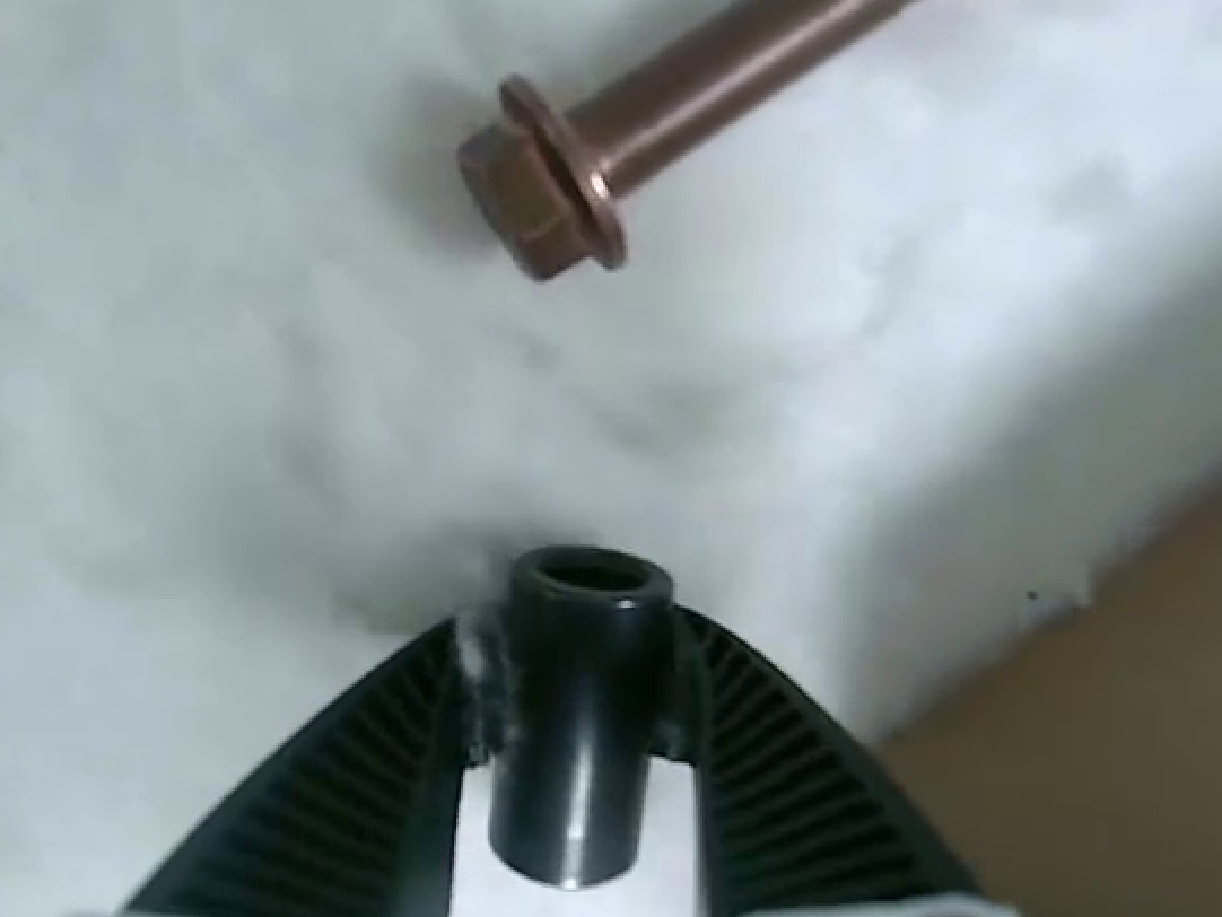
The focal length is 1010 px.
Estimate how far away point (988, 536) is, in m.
0.155
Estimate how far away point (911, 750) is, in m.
0.157
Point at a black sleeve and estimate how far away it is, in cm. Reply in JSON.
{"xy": [581, 744], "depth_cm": 12.3}
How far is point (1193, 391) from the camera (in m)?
0.152
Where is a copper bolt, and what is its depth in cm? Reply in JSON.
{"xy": [608, 141], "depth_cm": 11.7}
